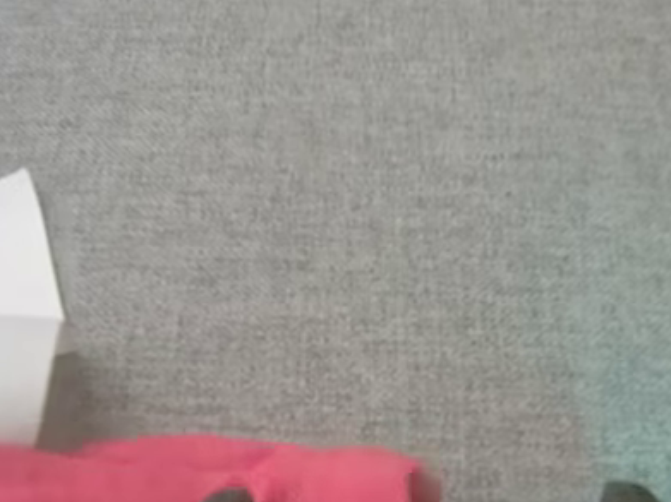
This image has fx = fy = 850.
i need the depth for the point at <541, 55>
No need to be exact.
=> 0.15 m
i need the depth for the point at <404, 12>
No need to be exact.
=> 0.16 m
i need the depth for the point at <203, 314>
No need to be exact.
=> 0.13 m
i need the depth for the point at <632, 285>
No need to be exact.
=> 0.12 m
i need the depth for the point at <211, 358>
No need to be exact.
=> 0.12 m
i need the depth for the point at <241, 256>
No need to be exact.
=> 0.13 m
